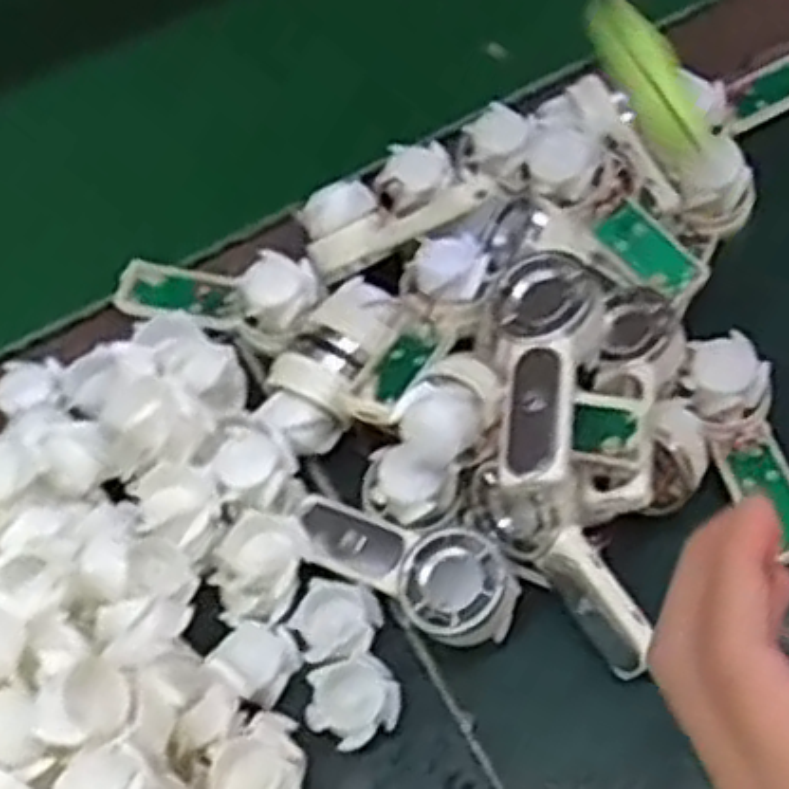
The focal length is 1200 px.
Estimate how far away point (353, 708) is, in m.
0.423
